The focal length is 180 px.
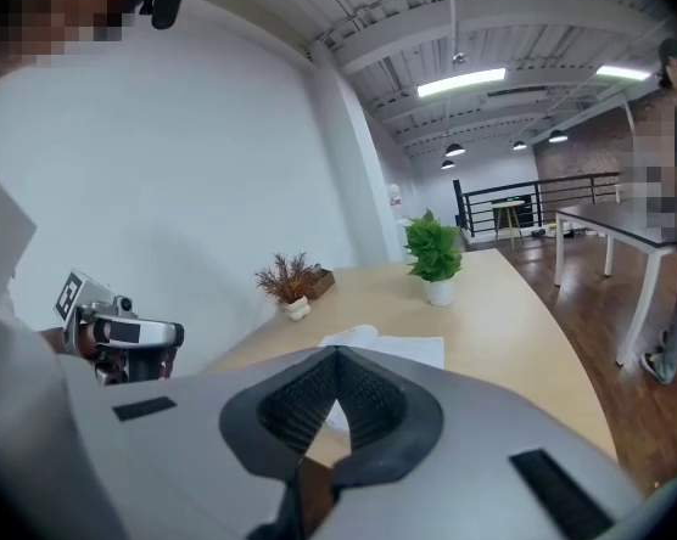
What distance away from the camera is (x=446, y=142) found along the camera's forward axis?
4051 mm

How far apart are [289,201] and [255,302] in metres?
0.591

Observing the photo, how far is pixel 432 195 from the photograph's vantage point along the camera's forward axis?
4690 mm

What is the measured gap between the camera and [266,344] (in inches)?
24.51

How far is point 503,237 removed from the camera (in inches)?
99.21

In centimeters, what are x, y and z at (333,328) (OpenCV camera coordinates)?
(-1.9, 19.9, 61.0)

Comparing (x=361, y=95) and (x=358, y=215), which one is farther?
(x=361, y=95)

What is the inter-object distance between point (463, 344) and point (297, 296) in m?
0.572

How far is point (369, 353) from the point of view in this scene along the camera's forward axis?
0.335 feet

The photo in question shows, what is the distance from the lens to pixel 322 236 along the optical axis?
1.234m

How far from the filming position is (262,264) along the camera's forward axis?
826 mm

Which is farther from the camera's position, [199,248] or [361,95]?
[361,95]

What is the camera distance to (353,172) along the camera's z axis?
144.1cm

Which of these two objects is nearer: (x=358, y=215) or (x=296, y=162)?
(x=296, y=162)

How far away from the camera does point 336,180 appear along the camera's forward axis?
1.481 meters

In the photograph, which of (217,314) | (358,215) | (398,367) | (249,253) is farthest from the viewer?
(358,215)

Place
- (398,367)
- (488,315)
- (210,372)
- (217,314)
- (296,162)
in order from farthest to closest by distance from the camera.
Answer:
1. (296,162)
2. (217,314)
3. (210,372)
4. (488,315)
5. (398,367)

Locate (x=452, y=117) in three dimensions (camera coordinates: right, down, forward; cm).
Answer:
(277.8, -366.1, 318.3)

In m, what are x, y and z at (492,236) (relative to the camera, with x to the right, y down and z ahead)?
(2.790, -0.563, 2.724)

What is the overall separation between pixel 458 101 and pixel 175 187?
15.828 ft

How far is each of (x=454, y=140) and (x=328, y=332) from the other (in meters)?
6.030

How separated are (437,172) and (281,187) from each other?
5208 mm

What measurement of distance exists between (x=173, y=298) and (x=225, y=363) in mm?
285
